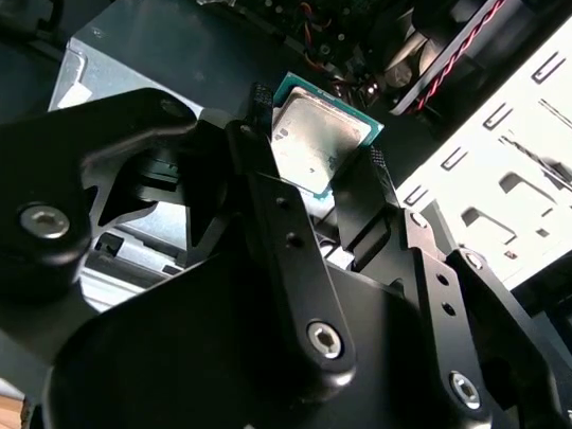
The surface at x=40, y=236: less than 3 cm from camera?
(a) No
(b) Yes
a
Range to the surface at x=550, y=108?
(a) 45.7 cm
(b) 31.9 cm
b
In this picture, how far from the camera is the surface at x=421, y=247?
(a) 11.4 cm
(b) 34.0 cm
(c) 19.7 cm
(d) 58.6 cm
a
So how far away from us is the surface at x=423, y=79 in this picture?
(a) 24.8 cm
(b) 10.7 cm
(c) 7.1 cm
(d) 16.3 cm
d
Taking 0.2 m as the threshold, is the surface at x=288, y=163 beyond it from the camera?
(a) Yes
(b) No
b
